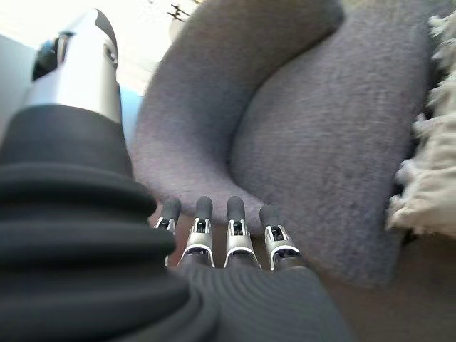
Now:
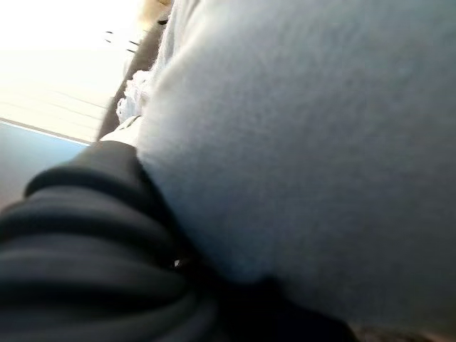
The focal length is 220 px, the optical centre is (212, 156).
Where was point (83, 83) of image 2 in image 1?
[122, 41]
